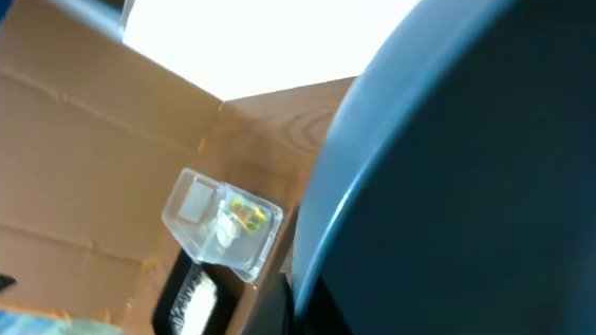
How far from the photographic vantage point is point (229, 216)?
1.835ft

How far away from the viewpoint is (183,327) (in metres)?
0.705

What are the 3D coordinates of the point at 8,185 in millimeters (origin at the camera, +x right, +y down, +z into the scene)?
(-788, 49, 905)

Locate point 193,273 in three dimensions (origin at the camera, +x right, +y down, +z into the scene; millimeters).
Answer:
(-238, 241, 771)

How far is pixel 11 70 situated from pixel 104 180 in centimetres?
36.9

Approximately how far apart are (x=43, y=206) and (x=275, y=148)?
2.391 ft

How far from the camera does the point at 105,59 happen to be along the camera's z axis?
0.996 m

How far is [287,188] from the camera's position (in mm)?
617

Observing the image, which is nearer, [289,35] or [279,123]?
[289,35]

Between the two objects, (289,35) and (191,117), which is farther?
(191,117)

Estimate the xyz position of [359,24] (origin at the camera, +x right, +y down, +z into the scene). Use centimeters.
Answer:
(8.0, -18.5, 45.1)

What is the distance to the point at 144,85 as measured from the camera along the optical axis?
1054mm

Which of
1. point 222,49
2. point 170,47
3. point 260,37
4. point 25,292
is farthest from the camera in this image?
point 25,292

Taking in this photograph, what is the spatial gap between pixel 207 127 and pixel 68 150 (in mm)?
415

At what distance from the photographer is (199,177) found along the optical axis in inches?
31.51

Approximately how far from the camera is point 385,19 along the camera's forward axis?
0.418 m

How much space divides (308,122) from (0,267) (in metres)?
0.948

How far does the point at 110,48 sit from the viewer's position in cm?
100.0

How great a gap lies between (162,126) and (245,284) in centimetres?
69.3

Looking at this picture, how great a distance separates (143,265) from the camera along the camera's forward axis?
1.094 meters

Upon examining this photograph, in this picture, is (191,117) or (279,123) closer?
(279,123)

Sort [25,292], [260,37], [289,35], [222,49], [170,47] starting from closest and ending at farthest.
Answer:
[289,35]
[260,37]
[222,49]
[170,47]
[25,292]

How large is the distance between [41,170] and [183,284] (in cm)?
55.0
